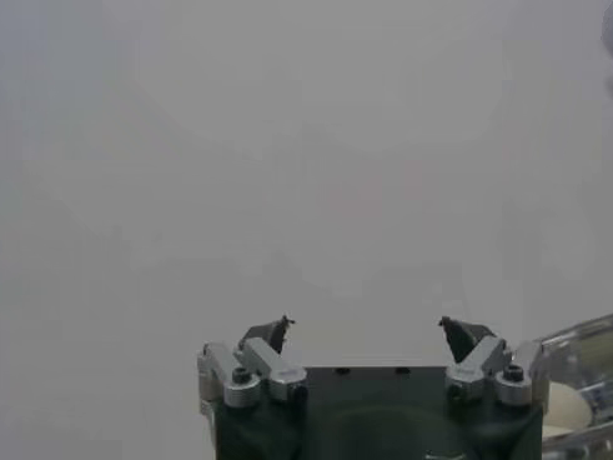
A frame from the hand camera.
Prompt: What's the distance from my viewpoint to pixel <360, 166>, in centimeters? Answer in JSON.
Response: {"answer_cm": 75.3}

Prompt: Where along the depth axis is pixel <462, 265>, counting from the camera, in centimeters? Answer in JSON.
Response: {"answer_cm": 73.2}

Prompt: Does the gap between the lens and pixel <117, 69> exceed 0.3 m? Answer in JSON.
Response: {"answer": true}

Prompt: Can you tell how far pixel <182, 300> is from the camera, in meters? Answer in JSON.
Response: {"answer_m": 0.700}

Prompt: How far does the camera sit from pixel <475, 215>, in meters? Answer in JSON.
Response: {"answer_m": 0.755}

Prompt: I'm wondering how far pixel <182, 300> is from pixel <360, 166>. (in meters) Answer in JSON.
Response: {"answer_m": 0.385}

